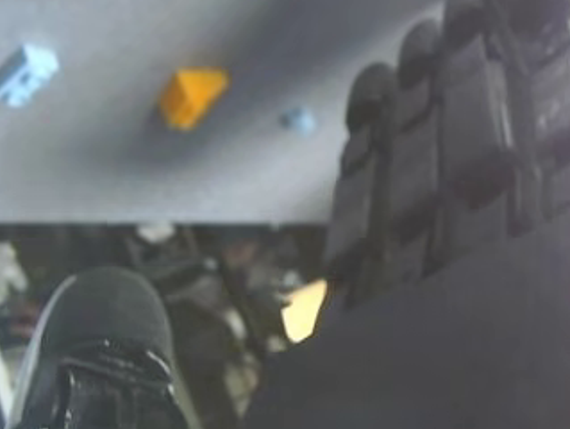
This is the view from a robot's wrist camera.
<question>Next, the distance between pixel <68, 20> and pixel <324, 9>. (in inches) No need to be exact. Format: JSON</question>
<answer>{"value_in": 6}</answer>
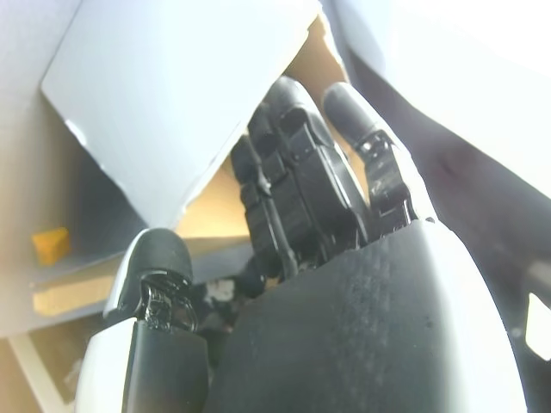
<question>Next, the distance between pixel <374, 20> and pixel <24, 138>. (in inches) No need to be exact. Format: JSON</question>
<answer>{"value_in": 15}</answer>
